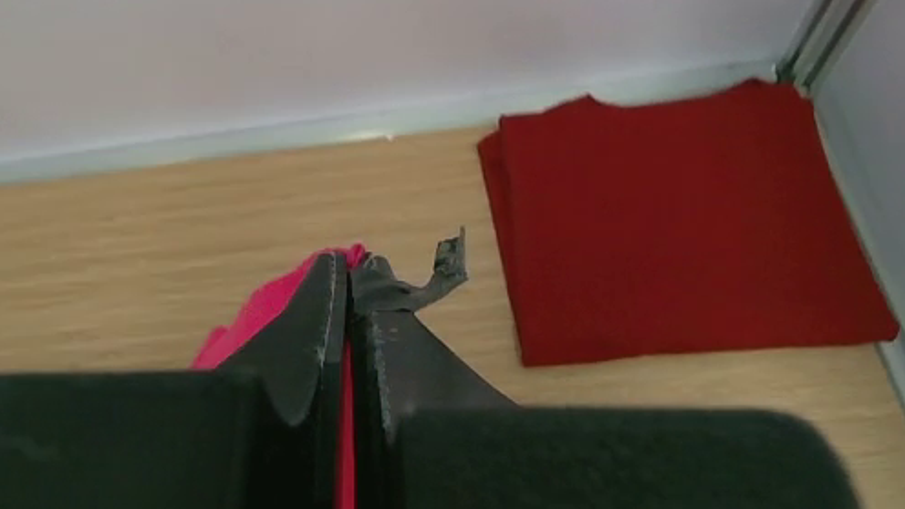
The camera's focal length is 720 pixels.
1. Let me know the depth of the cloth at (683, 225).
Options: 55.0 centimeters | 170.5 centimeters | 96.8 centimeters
55.0 centimeters
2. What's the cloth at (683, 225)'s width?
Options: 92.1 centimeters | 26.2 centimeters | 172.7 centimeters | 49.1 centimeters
26.2 centimeters
